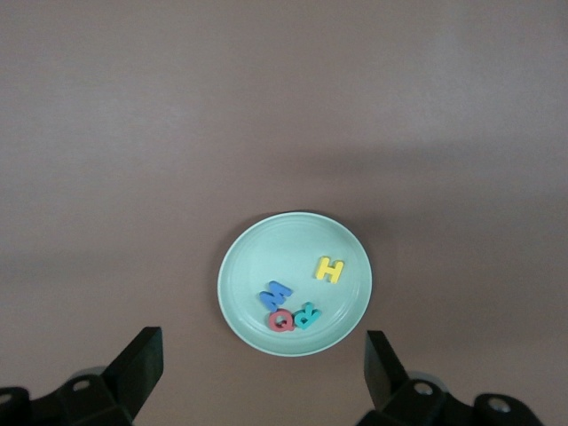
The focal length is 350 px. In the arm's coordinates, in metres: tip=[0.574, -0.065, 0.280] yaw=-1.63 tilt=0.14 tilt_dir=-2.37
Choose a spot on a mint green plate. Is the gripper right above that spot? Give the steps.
Mint green plate: pixel (280, 248)
Going straight down, the gripper lands at: (255, 228)
Offset right in the image ≈ 0.033 m
Offset up in the image ≈ -0.034 m
Image right, in the arm's axes = (cos(yaw), sin(yaw)) = (cos(-1.63), sin(-1.63)) = (-0.059, -0.998)
Image up, in the arm's axes = (-sin(yaw), cos(yaw)) = (0.998, -0.059)
Move = offset right × image right + offset up × image up = 0.033 × (-0.059, -0.998) + (-0.034) × (0.998, -0.059) = (-0.036, -0.031) m
Target = tip + move = (0.574, -0.065) + (-0.036, -0.031) = (0.538, -0.096) m
Distance to move = √((-0.036)² + (-0.031)²) = 0.048 m
Lined up (within 0.02 m)? 0.048 ≥ 0.02, so no
